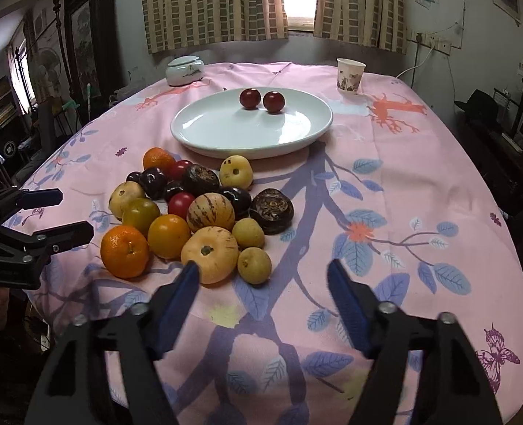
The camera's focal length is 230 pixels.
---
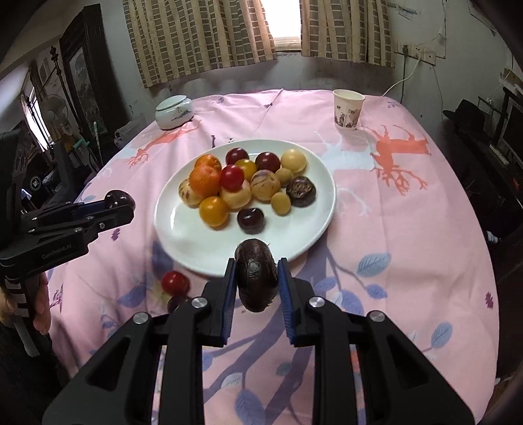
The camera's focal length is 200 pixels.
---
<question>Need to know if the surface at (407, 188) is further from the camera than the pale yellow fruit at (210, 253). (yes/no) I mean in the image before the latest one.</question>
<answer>Yes.</answer>
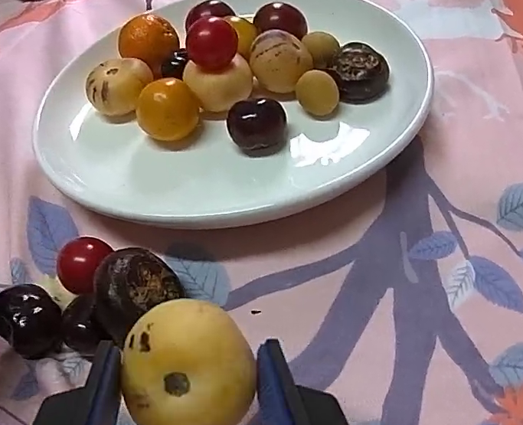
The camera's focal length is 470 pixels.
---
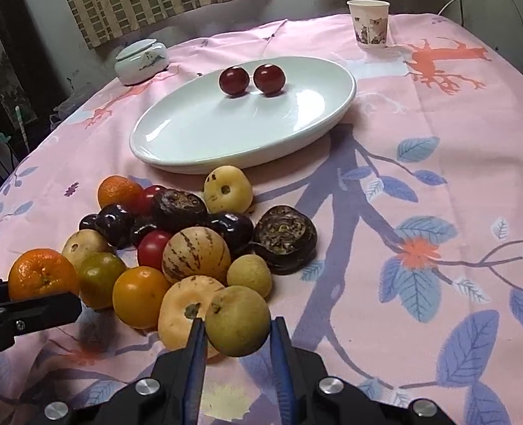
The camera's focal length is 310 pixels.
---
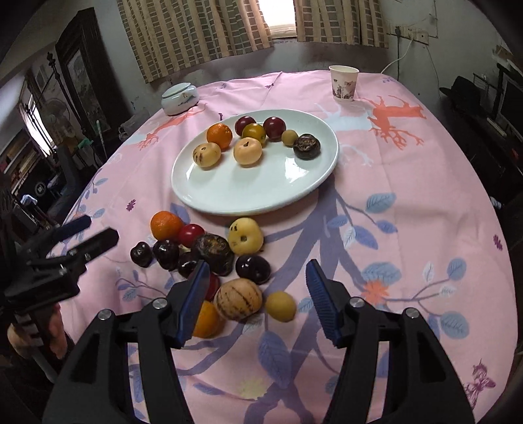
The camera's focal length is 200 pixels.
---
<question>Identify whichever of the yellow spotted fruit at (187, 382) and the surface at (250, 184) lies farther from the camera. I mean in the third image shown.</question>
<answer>The surface at (250, 184).</answer>
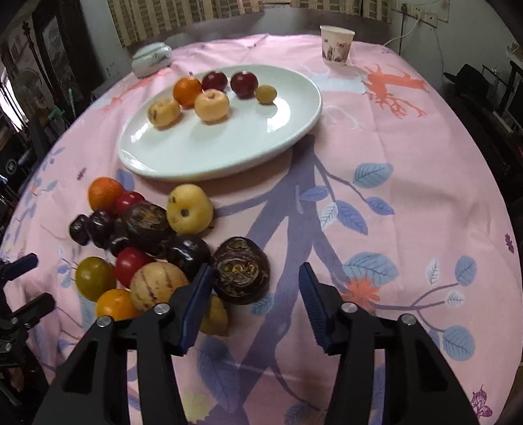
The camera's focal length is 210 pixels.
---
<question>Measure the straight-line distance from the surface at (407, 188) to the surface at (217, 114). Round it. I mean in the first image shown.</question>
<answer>34 cm.</answer>
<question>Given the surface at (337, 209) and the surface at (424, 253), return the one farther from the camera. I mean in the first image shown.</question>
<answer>The surface at (337, 209).</answer>
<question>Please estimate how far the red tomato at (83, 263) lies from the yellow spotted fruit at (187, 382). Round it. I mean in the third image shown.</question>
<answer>13 cm.</answer>
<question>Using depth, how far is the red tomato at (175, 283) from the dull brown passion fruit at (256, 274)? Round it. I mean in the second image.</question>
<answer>13 cm.</answer>
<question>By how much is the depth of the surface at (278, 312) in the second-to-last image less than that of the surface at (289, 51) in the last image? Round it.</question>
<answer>24 cm.</answer>
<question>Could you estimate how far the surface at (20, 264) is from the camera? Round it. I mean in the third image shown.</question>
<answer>24 cm.</answer>
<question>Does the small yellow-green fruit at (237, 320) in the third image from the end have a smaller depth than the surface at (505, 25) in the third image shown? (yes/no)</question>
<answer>Yes.</answer>
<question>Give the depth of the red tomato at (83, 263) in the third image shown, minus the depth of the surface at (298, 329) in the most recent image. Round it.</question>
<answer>9 cm.</answer>
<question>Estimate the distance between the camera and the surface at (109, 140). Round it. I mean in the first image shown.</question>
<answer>38 cm.</answer>
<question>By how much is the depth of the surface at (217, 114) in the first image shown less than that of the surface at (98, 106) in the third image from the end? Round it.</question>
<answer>24 cm.</answer>
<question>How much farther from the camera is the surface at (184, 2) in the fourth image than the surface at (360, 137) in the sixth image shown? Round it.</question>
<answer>80 cm.</answer>
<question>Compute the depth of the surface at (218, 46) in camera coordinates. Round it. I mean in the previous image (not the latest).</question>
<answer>76 cm.</answer>
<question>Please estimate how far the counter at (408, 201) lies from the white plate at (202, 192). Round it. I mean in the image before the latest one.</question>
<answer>28 cm.</answer>
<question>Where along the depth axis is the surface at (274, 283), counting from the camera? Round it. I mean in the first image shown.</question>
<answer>17 cm.</answer>
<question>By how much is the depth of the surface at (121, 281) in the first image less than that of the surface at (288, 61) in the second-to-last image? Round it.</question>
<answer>75 cm.</answer>
